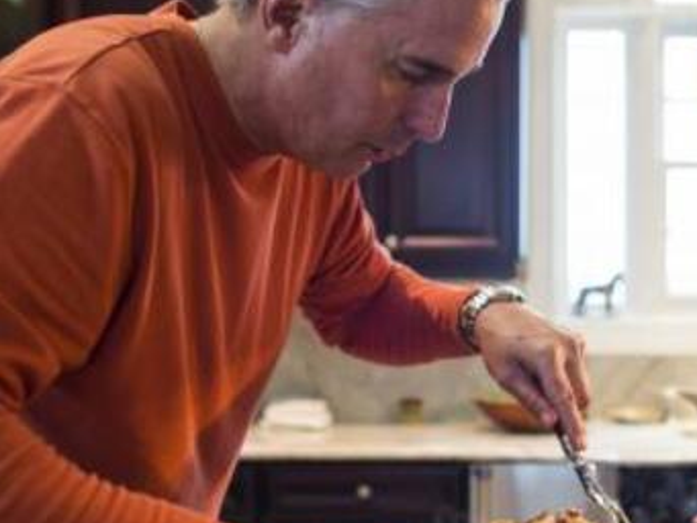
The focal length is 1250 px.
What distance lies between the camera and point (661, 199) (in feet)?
12.6

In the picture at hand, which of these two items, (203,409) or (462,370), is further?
(462,370)

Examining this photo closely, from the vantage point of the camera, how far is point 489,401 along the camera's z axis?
3403 mm

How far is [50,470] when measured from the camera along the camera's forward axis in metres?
0.79

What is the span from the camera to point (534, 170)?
147 inches

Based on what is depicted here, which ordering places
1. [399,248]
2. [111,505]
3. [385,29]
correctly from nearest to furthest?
1. [111,505]
2. [385,29]
3. [399,248]

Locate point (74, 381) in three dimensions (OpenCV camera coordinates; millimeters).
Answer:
(-204, 90, 956)

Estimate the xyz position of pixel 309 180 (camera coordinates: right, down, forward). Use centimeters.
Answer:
(-4, -8, 124)

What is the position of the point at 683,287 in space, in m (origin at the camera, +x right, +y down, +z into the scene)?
(1.05, 0.08, 3.87)

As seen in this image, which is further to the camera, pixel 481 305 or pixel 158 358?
pixel 481 305

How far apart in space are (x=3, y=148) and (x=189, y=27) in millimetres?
265

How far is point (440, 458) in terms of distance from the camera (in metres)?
3.07

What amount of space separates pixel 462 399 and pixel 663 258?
78cm

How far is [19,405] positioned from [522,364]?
58cm

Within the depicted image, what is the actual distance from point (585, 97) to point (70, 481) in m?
3.27

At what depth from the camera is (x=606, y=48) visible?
3857mm

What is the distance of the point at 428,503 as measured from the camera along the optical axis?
306 centimetres

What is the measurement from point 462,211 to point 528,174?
36 centimetres

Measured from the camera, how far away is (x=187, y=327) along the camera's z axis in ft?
3.37

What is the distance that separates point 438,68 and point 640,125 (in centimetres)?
296

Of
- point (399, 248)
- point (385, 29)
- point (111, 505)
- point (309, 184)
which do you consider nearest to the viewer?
point (111, 505)

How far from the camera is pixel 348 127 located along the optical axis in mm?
1020

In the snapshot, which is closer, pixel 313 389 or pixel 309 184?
pixel 309 184
